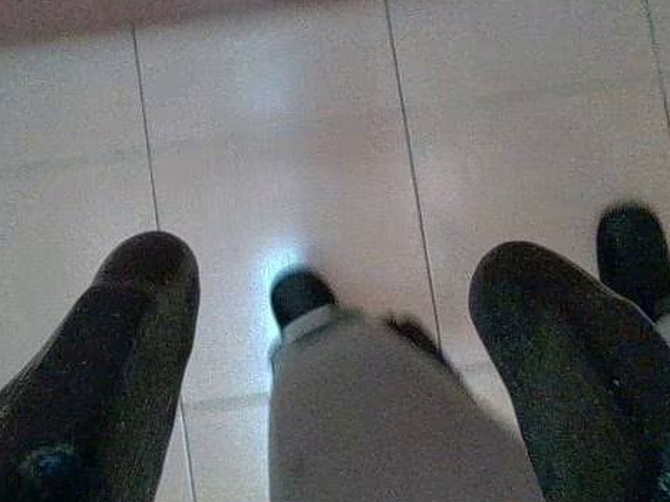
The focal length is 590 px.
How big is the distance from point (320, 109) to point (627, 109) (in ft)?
1.101

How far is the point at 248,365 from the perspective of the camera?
0.635 meters

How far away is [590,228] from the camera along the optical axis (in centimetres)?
65.9

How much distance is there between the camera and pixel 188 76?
620mm

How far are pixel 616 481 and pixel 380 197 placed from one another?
578 millimetres

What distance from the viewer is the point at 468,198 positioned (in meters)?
0.653

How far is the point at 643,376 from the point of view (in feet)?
0.223

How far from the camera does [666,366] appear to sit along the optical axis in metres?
0.069

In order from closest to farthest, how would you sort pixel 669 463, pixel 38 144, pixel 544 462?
1. pixel 669 463
2. pixel 544 462
3. pixel 38 144

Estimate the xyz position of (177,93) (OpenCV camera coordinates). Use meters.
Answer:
(-0.175, -0.174, 0.620)

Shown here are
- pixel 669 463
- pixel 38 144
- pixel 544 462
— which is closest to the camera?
pixel 669 463

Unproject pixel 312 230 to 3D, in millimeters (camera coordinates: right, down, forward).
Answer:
(-27, -24, 637)

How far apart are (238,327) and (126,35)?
34.7cm

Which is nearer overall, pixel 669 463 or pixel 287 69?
pixel 669 463

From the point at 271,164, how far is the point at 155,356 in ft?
1.869

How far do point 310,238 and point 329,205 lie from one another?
0.137 ft

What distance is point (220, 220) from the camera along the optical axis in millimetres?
633

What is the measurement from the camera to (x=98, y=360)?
0.065 meters

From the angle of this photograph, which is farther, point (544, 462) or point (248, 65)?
point (248, 65)

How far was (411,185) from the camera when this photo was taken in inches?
25.06

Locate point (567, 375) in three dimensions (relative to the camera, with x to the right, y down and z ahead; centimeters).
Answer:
(3.0, 1.6, 7.7)

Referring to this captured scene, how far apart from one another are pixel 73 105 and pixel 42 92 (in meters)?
0.038
